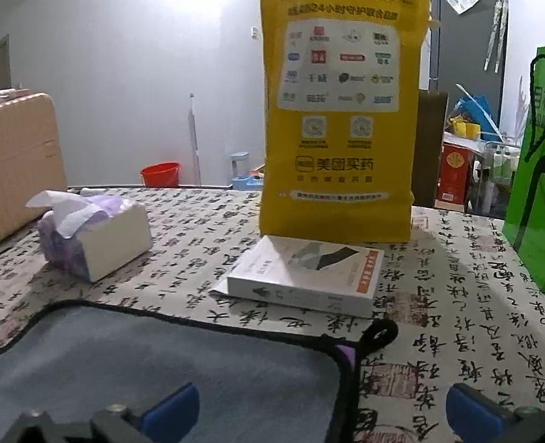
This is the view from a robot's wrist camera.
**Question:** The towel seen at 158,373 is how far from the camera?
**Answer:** 24.1 cm

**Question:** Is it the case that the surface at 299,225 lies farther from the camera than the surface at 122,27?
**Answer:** No

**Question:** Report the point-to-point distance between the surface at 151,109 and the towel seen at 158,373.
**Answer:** 301.4 cm

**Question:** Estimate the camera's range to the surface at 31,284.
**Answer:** 41.1 cm

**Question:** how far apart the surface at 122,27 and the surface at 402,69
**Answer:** 318.4 cm

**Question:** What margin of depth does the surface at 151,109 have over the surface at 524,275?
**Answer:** 256.8 cm

